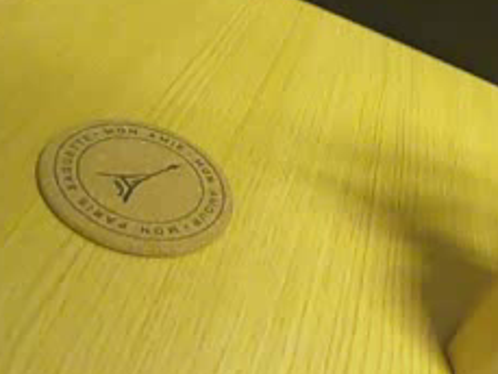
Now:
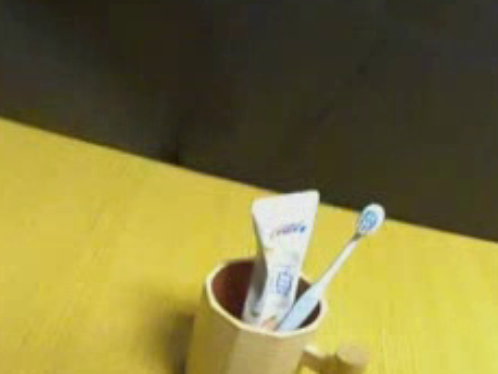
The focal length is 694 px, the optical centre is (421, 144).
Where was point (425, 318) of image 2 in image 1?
[440, 165]
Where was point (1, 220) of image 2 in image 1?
out of view
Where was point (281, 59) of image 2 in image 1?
out of view
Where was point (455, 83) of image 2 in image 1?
out of view
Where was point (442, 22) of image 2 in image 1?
out of view
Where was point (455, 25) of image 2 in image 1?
out of view
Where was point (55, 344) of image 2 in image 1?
out of view
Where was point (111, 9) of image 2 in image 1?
out of view
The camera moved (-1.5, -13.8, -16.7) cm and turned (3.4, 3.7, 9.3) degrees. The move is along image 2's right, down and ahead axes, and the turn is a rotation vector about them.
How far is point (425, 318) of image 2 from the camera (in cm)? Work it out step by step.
Same point in image 1: (440, 165)
Lens distortion: too large to triangulate
Depth by eye ≈ 61.1 cm
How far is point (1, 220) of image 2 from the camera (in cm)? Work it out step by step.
Same point in image 1: out of view, so can't triangulate
Depth by eye ≈ 50.3 cm
